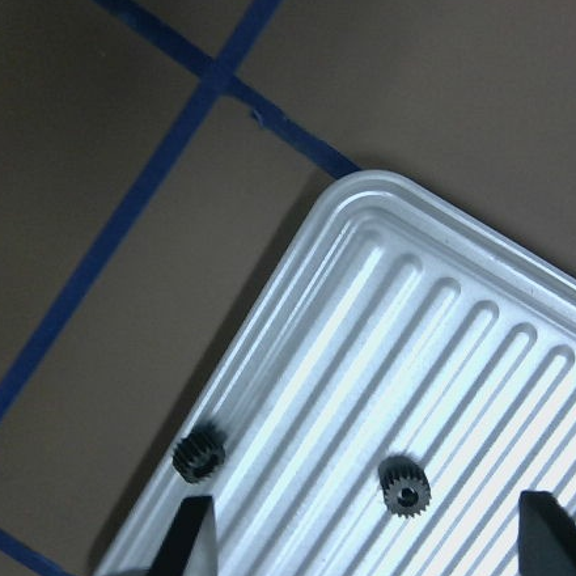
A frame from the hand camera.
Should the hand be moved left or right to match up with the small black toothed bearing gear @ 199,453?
left
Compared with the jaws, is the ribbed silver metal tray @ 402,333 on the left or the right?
right
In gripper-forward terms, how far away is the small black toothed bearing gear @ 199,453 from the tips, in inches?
approx. 4.0 in
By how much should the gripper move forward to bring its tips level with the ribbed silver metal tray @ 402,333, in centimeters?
approx. 11.6 cm
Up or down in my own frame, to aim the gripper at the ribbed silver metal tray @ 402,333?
up
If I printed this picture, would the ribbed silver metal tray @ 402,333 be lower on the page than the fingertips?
no
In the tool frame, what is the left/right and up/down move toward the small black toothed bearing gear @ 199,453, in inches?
2.5 in to the left, 0.9 in down
